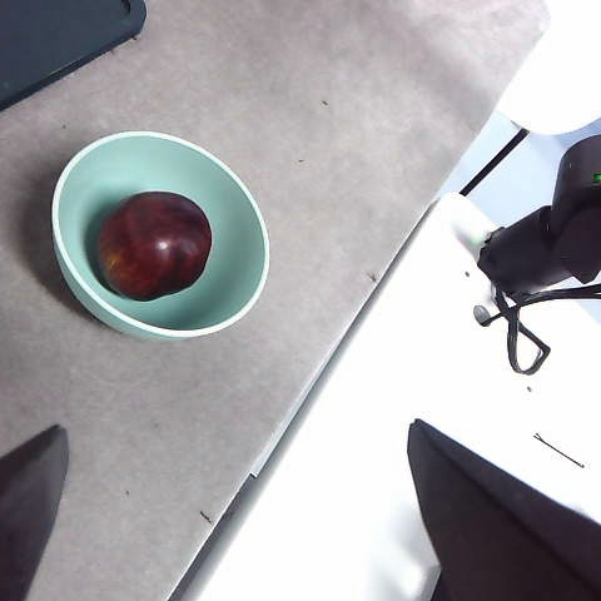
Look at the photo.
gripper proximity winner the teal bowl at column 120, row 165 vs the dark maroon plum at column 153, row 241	dark maroon plum
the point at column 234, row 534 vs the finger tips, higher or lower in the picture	lower
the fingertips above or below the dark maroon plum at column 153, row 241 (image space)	below
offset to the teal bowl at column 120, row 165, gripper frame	left by 2.7 inches, up by 1.1 inches and forward by 9.1 inches
